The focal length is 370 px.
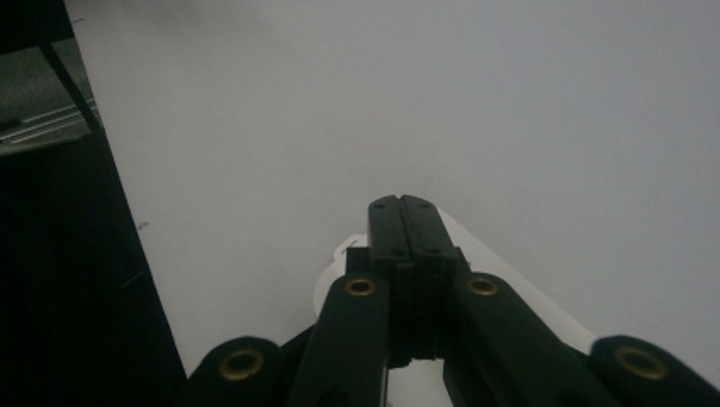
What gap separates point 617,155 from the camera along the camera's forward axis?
0.693ft

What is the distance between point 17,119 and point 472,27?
1.325 m

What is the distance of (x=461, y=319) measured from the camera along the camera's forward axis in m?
0.066

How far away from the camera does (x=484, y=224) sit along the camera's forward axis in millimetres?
187

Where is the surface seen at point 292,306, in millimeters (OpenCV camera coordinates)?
(-30, 46, 165)

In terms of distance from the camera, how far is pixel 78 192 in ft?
0.893

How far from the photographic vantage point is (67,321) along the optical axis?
0.192 m

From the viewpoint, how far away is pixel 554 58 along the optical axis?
0.255 m

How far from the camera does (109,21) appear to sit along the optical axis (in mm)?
269

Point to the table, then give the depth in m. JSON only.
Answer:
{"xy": [214, 168], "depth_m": 0.203}

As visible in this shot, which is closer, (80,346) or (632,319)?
(632,319)

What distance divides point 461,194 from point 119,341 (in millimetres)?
200

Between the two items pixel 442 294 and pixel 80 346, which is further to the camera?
pixel 80 346

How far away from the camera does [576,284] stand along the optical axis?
0.171 metres

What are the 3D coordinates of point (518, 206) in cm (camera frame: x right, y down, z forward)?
(8.3, 0.2, 19.3)

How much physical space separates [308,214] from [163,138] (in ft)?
0.330

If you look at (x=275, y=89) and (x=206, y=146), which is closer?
(x=206, y=146)

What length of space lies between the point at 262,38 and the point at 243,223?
14.9 centimetres
